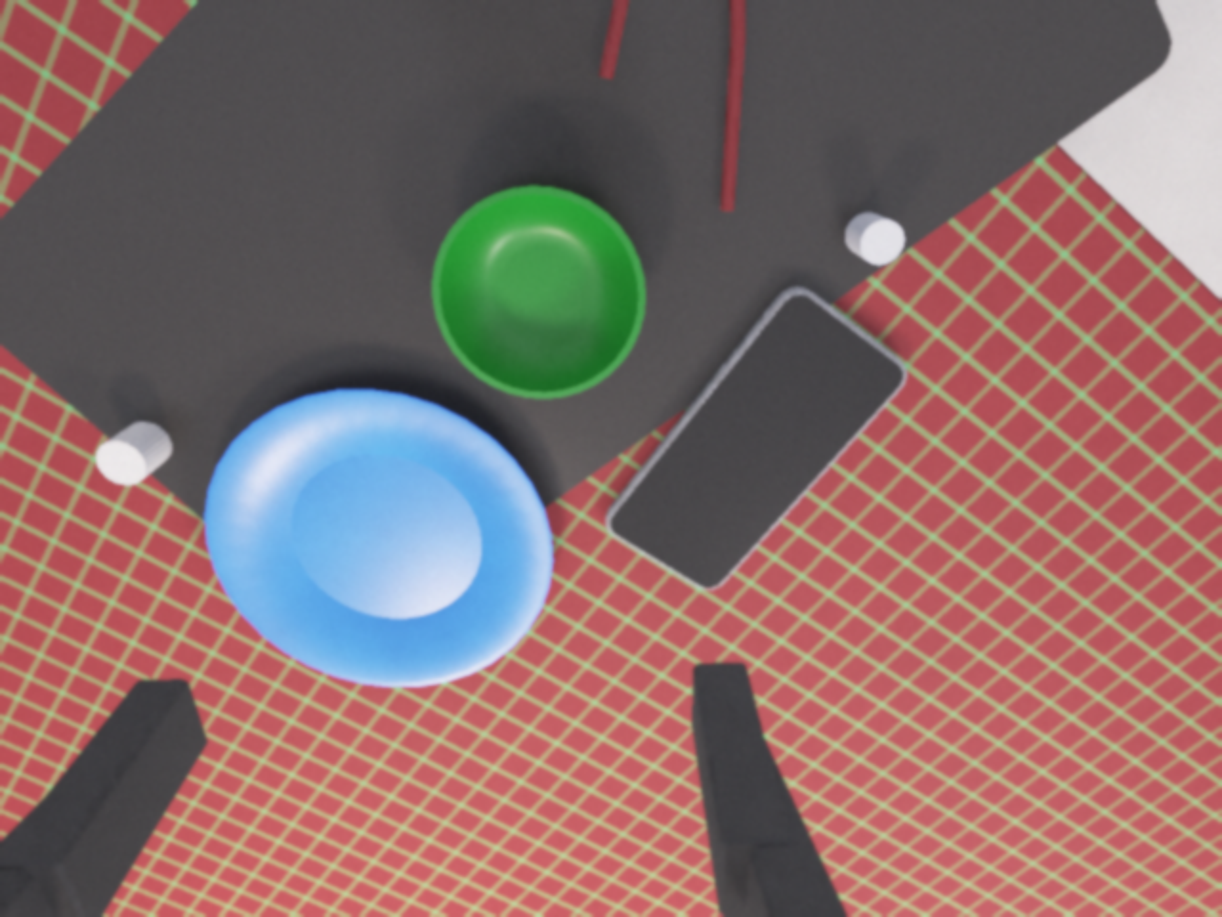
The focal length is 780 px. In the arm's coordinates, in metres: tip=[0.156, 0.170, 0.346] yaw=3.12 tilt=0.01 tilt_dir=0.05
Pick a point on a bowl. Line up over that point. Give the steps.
Bowl: at (539, 293)
Spot straight below the gripper: (554, 306)
Gap right in the image ≈ -0.007 m
Gap up in the image ≈ 0.007 m
Image right, in the arm's axes = (cos(yaw), sin(yaw)) = (cos(3.12), sin(3.12)) = (-1.000, 0.022)
Image up, in the arm's axes = (-sin(yaw), cos(yaw)) = (-0.022, -1.000)
Move = gap right × image right + gap up × image up = -0.007 × (-1.000, 0.022) + 0.007 × (-0.022, -1.000) = (0.007, -0.007) m
New position = tip + move = (0.156, 0.170) + (0.007, -0.007) = (0.163, 0.163) m
Length of the move = √(0.007² + (-0.007)²) = 0.010 m
Lined up to begin with (within 0.02 m)? 0.010 < 0.02, so yes
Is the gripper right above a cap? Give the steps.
Cap: at (875, 237)
Spot straight below the gripper: (554, 306)
Gap right in the image ≈ 0.137 m
Gap up in the image ≈ 0.031 m
Image right, in the arm's axes = (cos(yaw), sin(yaw)) = (cos(3.12), sin(3.12)) = (-1.000, 0.022)
Image up, in the arm's axes = (-sin(yaw), cos(yaw)) = (-0.022, -1.000)
Move = gap right × image right + gap up × image up = 0.137 × (-1.000, 0.022) + 0.031 × (-0.022, -1.000) = (-0.138, -0.028) m
New position = tip + move = (0.156, 0.170) + (-0.138, -0.028) = (0.018, 0.142) m
Length of the move = √((-0.138)² + (-0.028)²) = 0.141 m
Lined up (within 0.02 m)? 0.141 ≥ 0.02, so no
